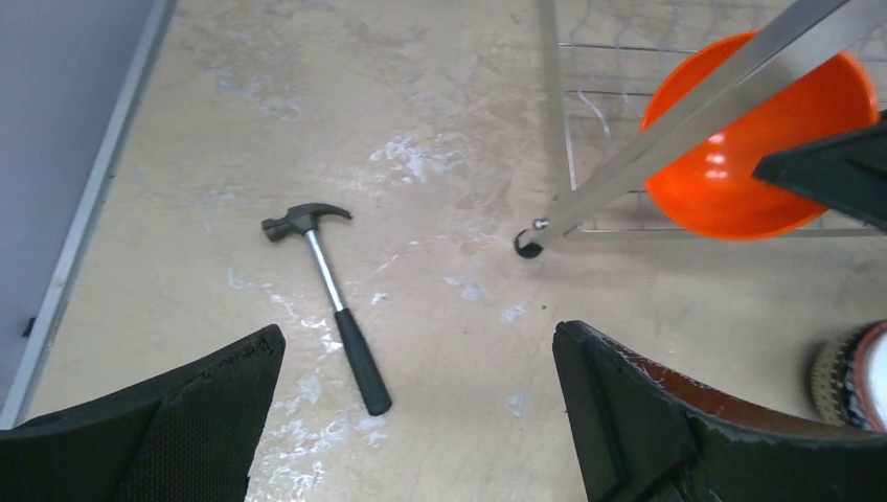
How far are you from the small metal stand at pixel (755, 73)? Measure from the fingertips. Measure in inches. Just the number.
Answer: 5.5
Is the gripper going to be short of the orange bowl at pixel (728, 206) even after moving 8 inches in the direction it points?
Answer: no
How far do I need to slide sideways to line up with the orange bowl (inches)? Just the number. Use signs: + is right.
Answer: +6.9
